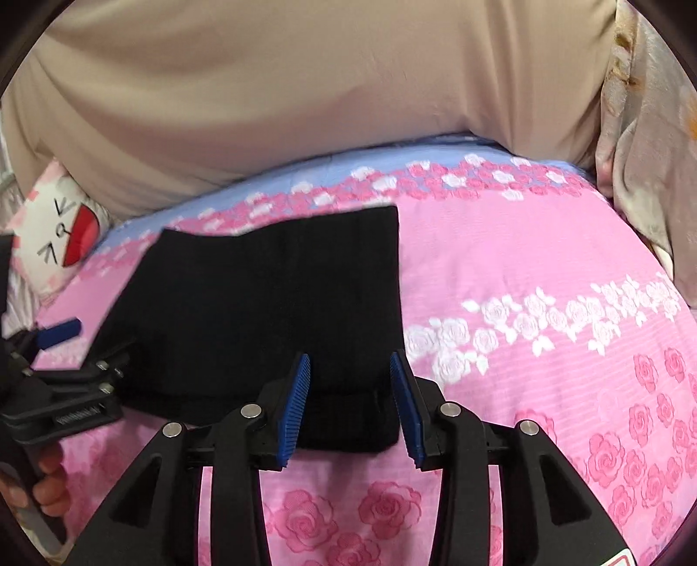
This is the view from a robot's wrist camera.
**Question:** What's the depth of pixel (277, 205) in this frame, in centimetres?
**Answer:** 38.9cm

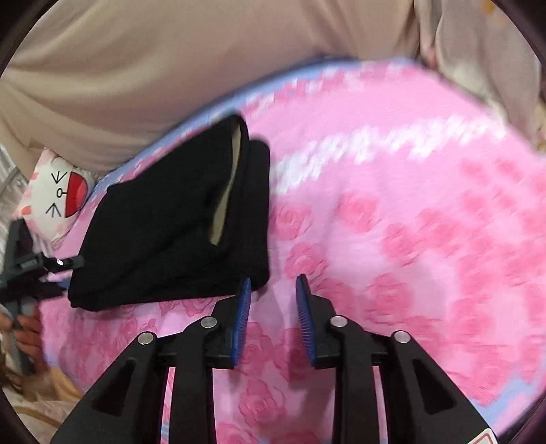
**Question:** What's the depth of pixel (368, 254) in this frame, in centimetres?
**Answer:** 12.4cm

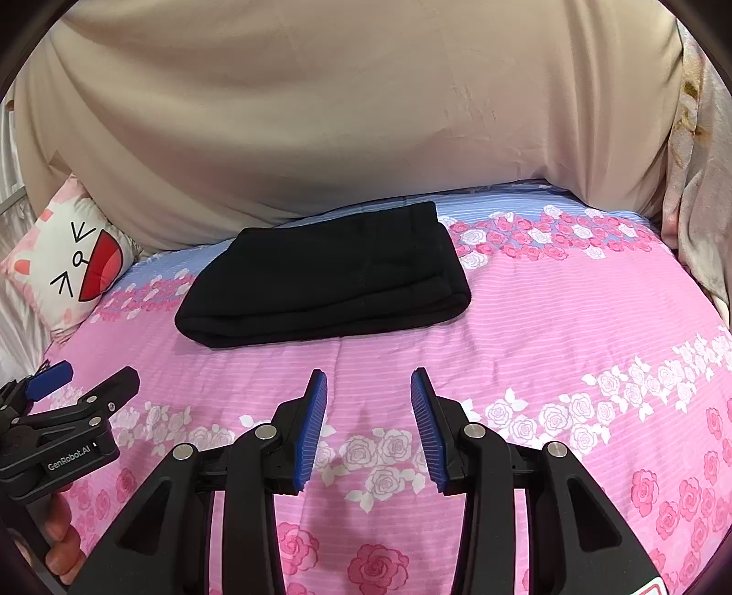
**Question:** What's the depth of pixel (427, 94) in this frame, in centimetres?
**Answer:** 27.4cm

